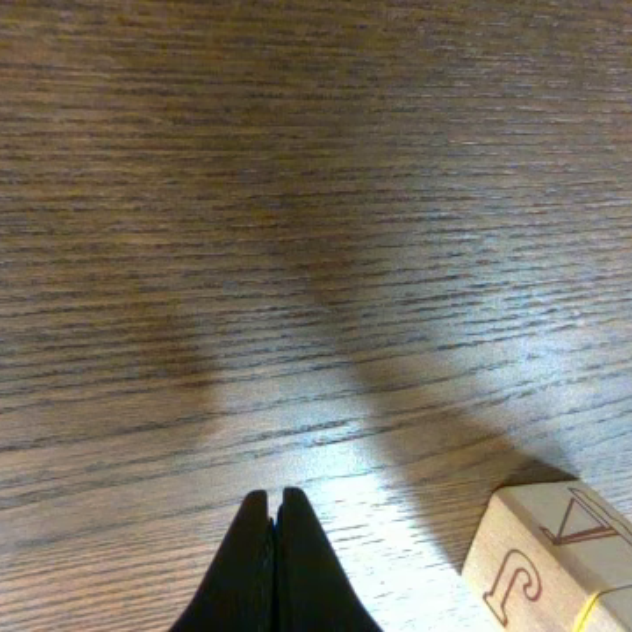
- fingertip-to-block near column 557, row 550 lateral offset: 59 millimeters right.
- forward gripper travel left to the block near column 557, row 550: 15 millimeters.
- wrist-cam vertical offset from the gripper axis to the block near column 557, row 550: 24 millimeters down.
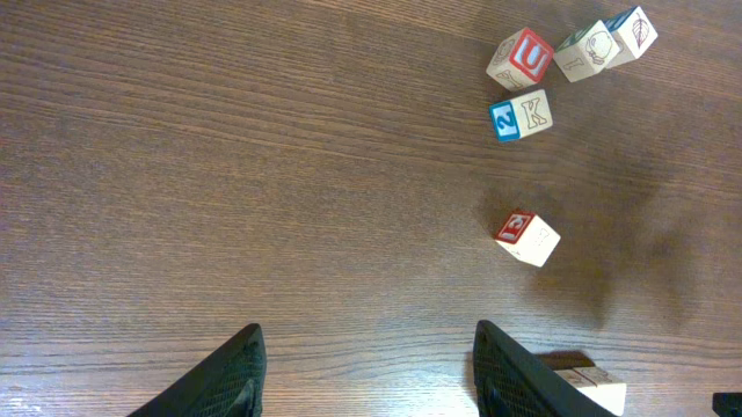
- fingertip-to-pale-wood lettered cube near column 516, row 68 lateral offset: 107 millimeters right.
- forward gripper travel left to the pale-wood lettered cube near column 516, row 68: 224 millimeters.
- wrist-cam vertical offset from the gripper axis to the pale-wood lettered cube near column 516, row 68: 44 millimeters up.
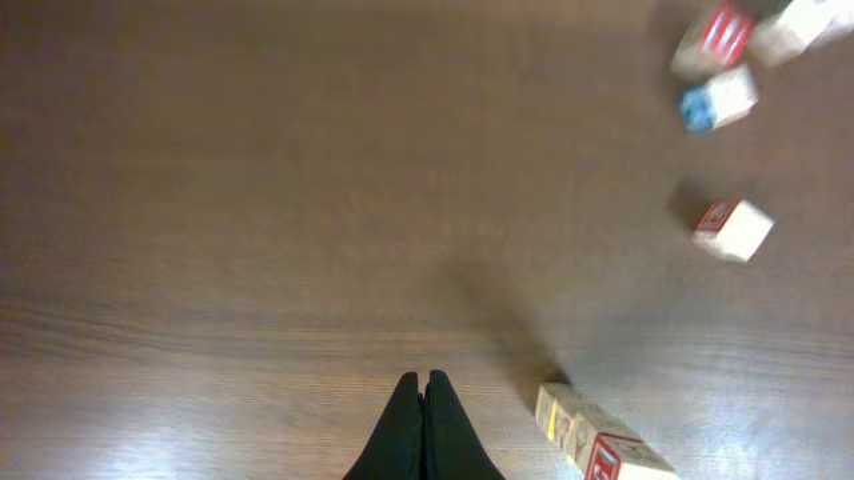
- fingertip-to-block near column 734, row 227 lateral offset: 221 millimeters right.
- forward gripper travel left to the block near column 734, row 227: 213 millimeters.
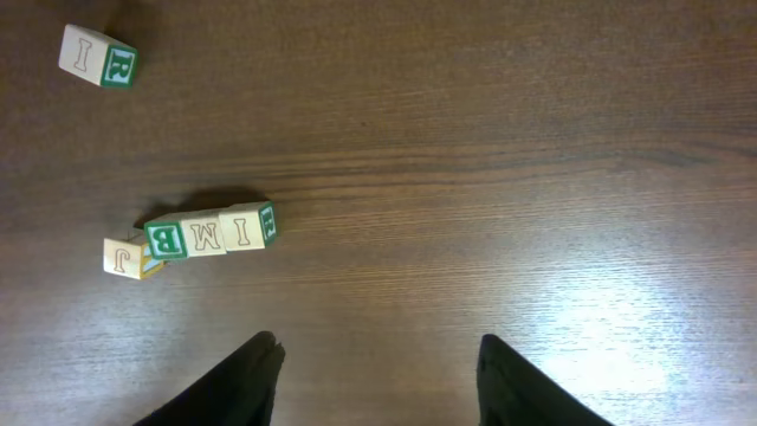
- fingertip-to-pale-wood lettered cube near column 96, row 58 lateral offset: 191 millimeters left.
- forward gripper travel left to the pale-wood lettered cube near column 96, row 58: 205 millimeters.
